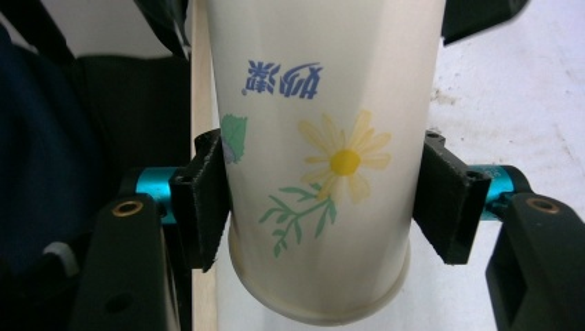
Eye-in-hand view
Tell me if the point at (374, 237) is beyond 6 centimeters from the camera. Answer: yep
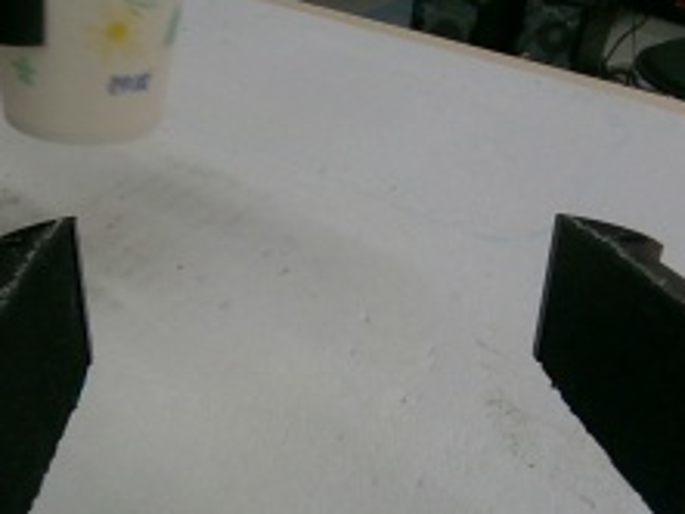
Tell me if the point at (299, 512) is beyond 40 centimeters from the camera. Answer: nope
